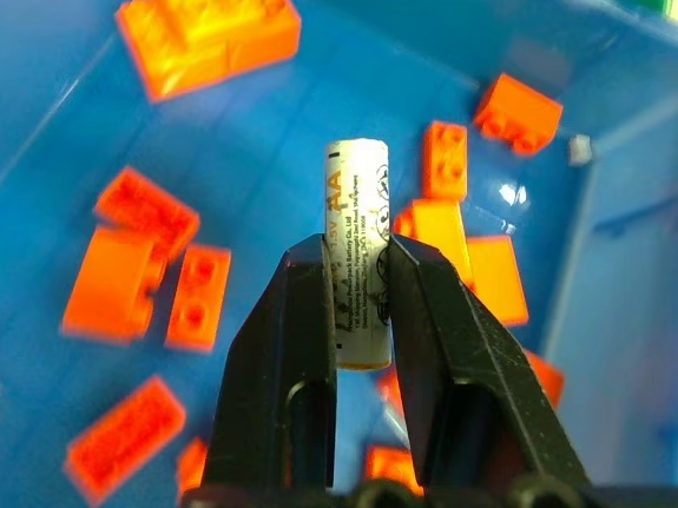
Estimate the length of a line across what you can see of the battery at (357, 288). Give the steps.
True size ~ 4.9 cm
Edge pixels: (356, 139), (358, 369)
Size in pixels = sqrt((358 - 356)**2 + (369 - 139)**2) = 230 px
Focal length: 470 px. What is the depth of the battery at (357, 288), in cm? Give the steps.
Depth = focal length * true size / size in pixels = 470 * 4.9 / 230 = 10.0 cm
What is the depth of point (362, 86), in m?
0.20
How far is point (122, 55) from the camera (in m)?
0.18
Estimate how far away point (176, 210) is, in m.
0.16
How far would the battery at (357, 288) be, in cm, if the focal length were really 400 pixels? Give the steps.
Depth = focal length * true size / size in pixels = 400 * 4.9 / 230 = 8.5 cm
